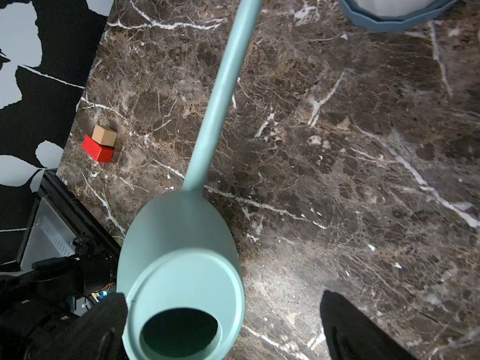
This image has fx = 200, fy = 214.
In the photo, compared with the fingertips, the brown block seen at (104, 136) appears higher.
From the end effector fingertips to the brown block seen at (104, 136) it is 40 centimetres.
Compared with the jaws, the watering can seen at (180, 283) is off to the left.
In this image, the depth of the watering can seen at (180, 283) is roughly 13 centimetres.
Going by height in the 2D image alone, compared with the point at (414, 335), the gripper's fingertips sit higher.
